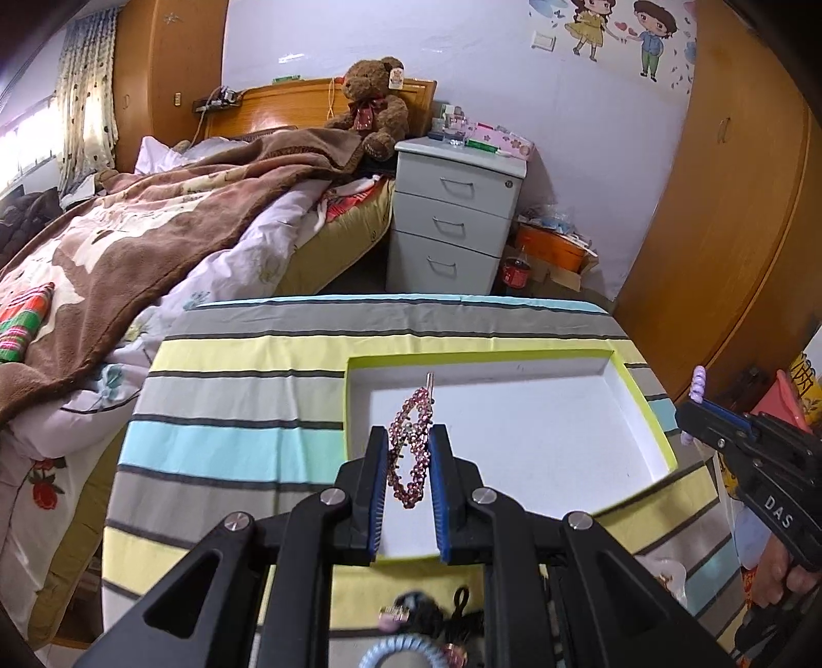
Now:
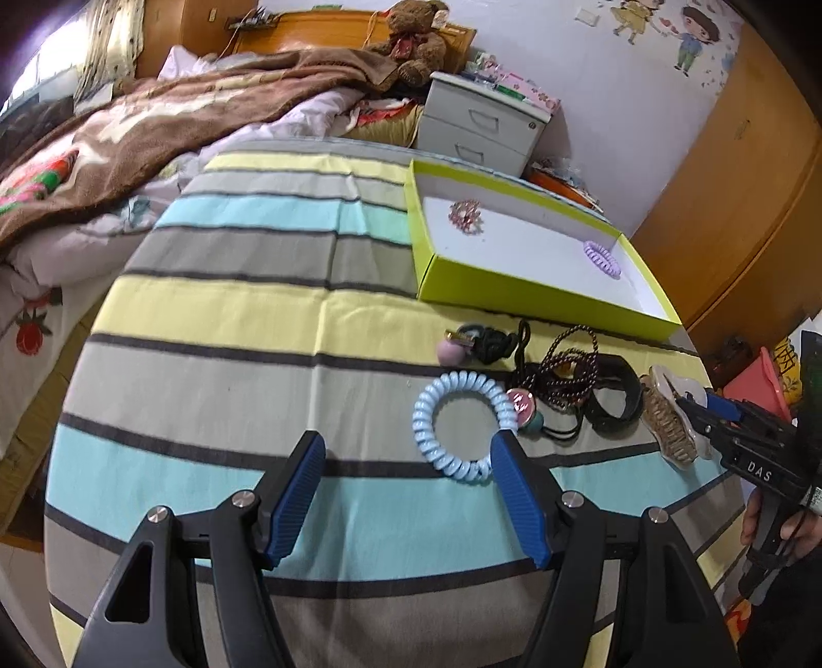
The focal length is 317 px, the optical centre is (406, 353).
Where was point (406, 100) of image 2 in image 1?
[376, 177]
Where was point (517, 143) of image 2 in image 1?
[496, 207]
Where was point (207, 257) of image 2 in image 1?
[171, 517]
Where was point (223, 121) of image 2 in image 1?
[185, 247]
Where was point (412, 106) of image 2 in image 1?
[383, 182]
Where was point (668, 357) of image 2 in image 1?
[662, 500]
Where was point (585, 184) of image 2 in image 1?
[575, 228]
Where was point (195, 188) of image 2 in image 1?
[146, 408]
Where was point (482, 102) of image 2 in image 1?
[453, 168]
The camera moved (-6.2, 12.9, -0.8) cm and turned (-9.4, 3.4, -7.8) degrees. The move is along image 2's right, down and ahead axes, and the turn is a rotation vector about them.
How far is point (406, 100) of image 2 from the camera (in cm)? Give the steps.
Same point in image 1: (376, 177)
Lens distortion: too large to triangulate
Depth ≈ 84.6 cm
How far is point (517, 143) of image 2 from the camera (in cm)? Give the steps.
Same point in image 1: (496, 207)
Lens distortion: too large to triangulate
Depth ≈ 79.9 cm
